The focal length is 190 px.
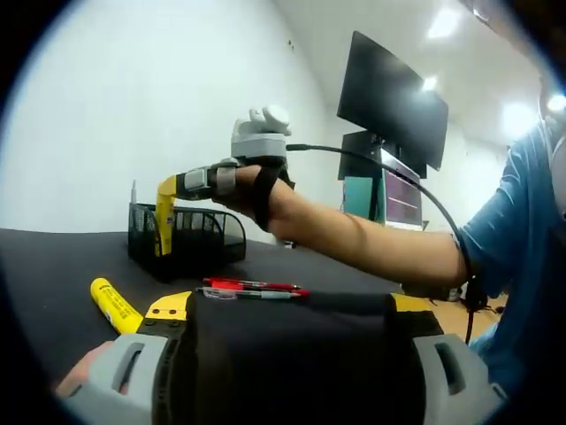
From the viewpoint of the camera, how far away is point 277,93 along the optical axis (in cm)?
106.0

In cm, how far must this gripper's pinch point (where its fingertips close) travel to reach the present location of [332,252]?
8.3

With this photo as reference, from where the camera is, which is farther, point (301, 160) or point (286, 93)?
point (301, 160)

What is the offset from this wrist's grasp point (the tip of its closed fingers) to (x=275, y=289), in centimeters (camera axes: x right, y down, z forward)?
(-1.4, 6.0, 13.0)

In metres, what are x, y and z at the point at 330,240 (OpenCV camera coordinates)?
(0.044, 0.029, 0.186)

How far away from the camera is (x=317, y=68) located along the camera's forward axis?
1549mm

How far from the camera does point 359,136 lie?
1.045 meters

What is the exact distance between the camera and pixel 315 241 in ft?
0.632

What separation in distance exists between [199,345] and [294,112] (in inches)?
58.48

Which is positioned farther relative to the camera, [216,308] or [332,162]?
[332,162]

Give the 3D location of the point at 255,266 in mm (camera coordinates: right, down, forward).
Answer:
(-64, 109, 359)

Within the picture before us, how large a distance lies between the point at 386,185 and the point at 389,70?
17.54 inches

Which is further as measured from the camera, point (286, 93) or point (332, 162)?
point (332, 162)

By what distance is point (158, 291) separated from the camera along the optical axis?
177 millimetres

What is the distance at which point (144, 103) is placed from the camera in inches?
14.55

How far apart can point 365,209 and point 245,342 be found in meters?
0.931

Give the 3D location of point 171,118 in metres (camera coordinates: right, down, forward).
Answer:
(-0.392, -0.318, 0.484)

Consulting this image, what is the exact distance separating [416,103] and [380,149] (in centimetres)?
32.2

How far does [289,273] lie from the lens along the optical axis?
0.353m

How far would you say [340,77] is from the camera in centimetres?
160.7

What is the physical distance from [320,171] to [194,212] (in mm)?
1814

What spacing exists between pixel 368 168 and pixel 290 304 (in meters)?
0.932

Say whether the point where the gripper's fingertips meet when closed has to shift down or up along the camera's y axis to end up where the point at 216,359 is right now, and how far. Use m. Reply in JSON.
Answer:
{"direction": "down", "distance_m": 0.062}

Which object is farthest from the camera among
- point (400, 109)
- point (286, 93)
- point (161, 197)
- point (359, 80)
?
point (286, 93)

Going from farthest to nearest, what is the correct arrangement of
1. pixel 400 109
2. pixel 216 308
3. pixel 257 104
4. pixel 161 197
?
1. pixel 257 104
2. pixel 400 109
3. pixel 161 197
4. pixel 216 308

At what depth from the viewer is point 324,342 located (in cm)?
14.5

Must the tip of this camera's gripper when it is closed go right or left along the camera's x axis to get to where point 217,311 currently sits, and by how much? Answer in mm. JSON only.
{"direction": "left", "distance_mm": 75}
